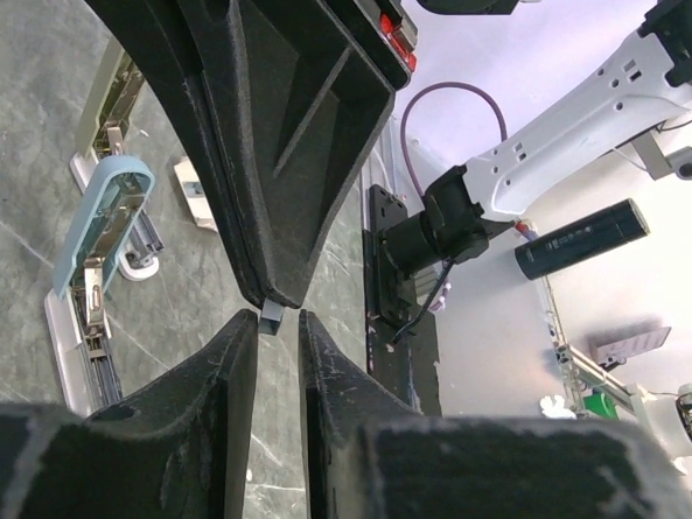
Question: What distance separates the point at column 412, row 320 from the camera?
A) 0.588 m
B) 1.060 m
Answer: A)

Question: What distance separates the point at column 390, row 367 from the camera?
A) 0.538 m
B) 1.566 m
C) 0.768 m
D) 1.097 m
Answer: A)

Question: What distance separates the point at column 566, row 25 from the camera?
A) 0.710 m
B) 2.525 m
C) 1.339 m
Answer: A)

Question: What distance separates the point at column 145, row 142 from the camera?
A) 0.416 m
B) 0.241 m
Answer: A)

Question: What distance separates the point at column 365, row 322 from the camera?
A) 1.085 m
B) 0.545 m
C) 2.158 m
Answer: B)

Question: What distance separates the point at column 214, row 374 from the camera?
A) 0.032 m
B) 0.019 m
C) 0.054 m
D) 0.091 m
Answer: D)

